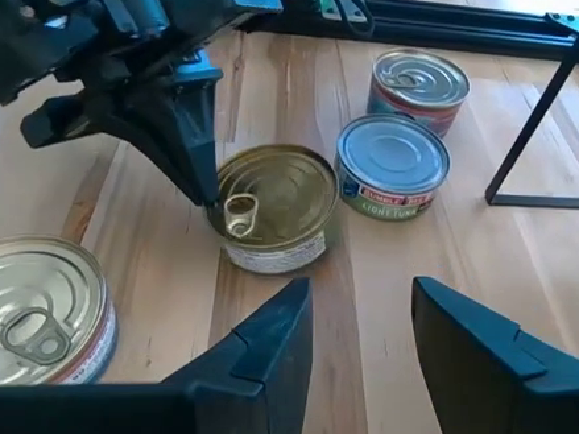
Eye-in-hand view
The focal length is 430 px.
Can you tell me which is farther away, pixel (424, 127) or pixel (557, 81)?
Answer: pixel (424, 127)
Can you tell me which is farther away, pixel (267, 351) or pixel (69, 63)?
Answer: pixel (69, 63)
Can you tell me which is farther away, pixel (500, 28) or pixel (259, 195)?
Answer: pixel (500, 28)
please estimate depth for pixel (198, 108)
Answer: 0.260 m
